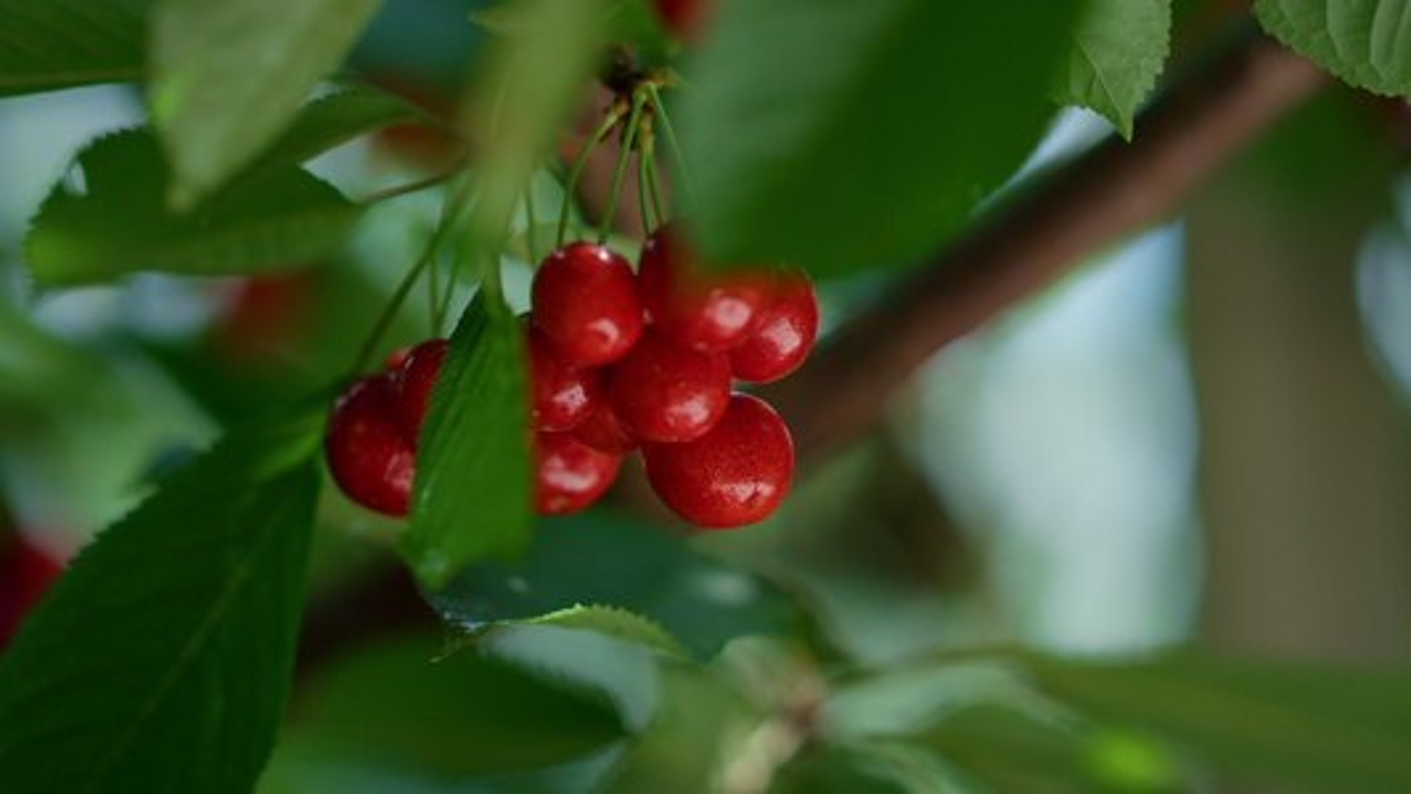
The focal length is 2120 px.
| the cluster of cherries at (x=618, y=387) longest dimension | 6.2 centimetres |
| d(the red cherry at (x=726, y=467), the cluster of cherries at (x=618, y=387)) | 1.9 centimetres |
| far object the green leaf at (x=620, y=580) vs the red cherry at (x=726, y=467) | the green leaf |
| the cherry stem at (x=414, y=273) depth (from camera) | 30.0 centimetres |
